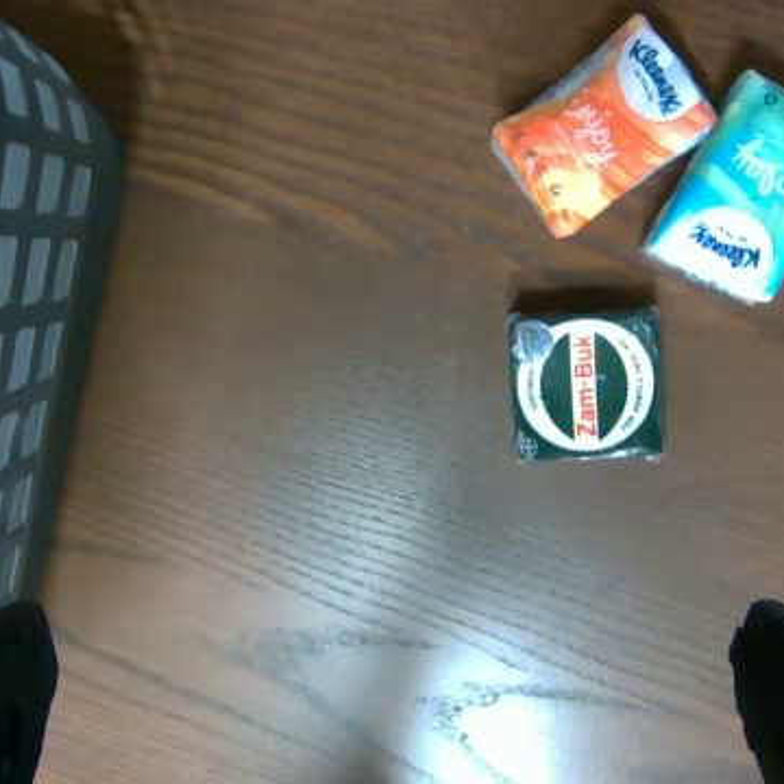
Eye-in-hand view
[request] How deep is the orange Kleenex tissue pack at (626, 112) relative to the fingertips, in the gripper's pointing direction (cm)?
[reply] 22.0 centimetres
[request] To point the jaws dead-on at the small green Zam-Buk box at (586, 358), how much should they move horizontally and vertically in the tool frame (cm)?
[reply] right 8.3 centimetres, then down 4.4 centimetres
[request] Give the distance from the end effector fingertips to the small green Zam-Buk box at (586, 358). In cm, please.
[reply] 21.9 centimetres
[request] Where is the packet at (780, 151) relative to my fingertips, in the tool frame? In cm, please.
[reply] right 14.8 centimetres, then up 3.7 centimetres, then forward 20.6 centimetres
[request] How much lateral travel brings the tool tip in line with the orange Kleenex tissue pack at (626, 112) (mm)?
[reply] right 92 millimetres
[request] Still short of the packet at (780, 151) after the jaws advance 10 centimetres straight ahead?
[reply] yes
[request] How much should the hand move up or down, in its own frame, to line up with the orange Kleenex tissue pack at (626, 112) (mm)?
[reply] up 50 millimetres
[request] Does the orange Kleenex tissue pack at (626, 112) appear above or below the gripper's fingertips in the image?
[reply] above
